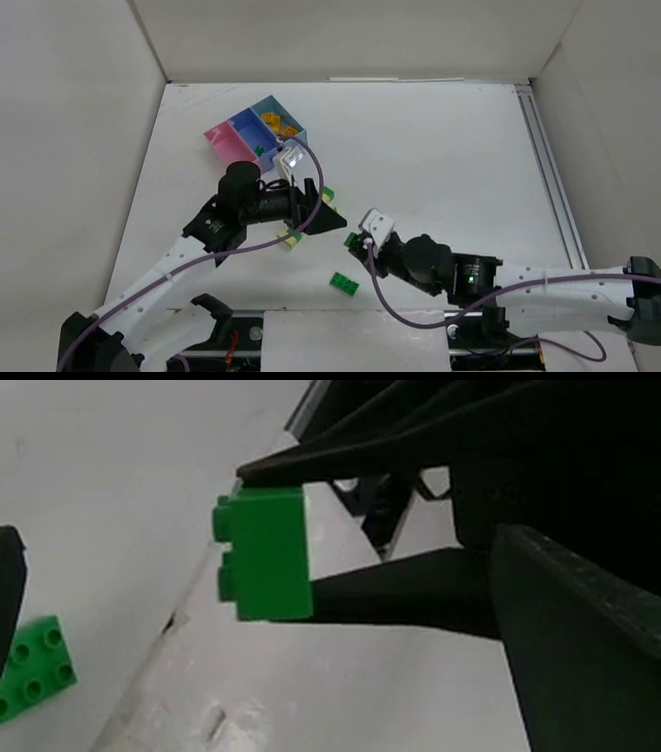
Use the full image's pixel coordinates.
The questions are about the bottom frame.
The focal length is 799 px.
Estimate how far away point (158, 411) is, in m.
0.42
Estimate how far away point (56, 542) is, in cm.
35.8
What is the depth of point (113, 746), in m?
0.36
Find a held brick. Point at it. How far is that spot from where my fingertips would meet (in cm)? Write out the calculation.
Where the fingertips would meet: at (250, 543), depth ≈ 14.9 cm
Held brick: at (271, 552), depth ≈ 19.7 cm
Ahead = object depth - fingertip depth = 19.7 - 14.9 = 4.8 cm
Right of the fingertips ≈ 0.3 cm
Down from the fingertips ≈ 0.7 cm
Distance = √(ahead² + right² + down²) = √(4.8² + 0.3² + 0.7²) = 4.9 cm
